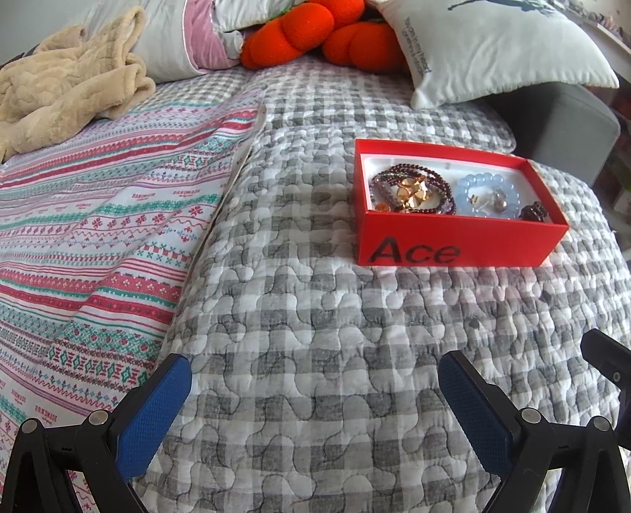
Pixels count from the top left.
As seen in the photo, which lies farther from the camera: the point at (240, 106) or the point at (357, 258)?
the point at (240, 106)
How much deeper does the point at (142, 313) sit in the image than the point at (183, 479)?
12.4 cm
How far is the point at (484, 282) from me, looking through this camera?
21.3 cm
